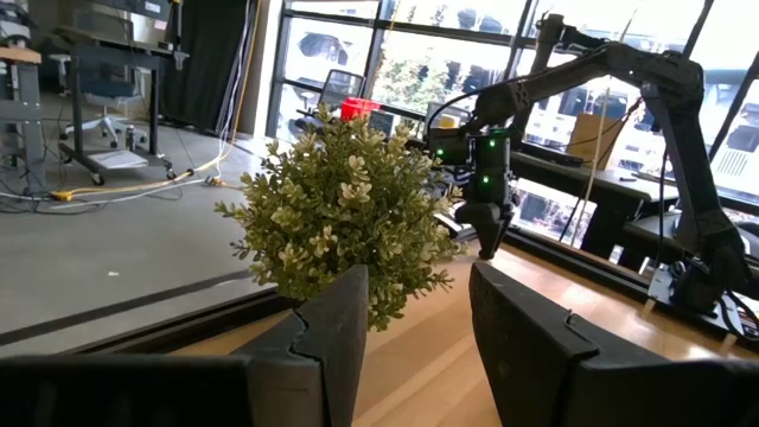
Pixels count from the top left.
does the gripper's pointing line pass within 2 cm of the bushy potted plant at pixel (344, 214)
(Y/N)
N
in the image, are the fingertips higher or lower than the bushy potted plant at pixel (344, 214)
lower
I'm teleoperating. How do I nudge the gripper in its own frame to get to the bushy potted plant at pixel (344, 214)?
3.7 cm left, 3.4 cm down, 15.5 cm forward
